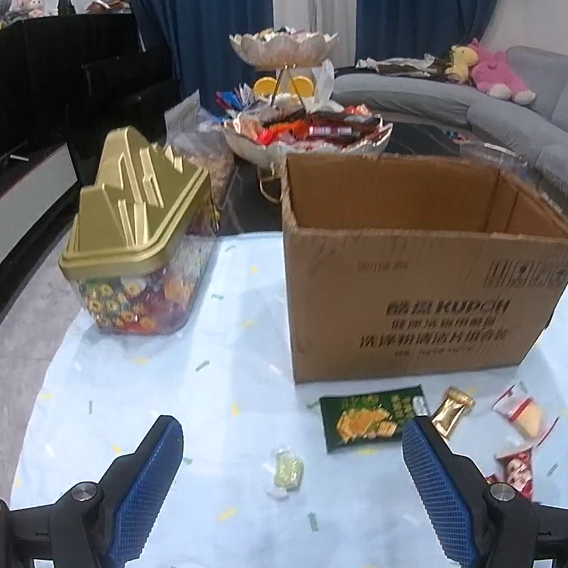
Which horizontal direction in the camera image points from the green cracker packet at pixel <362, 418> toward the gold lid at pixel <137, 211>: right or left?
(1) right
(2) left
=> 2
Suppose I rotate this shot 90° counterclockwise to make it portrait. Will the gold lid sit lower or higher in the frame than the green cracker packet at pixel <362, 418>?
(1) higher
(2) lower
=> 2
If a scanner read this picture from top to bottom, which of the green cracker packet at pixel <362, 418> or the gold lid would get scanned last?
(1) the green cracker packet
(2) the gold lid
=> 1
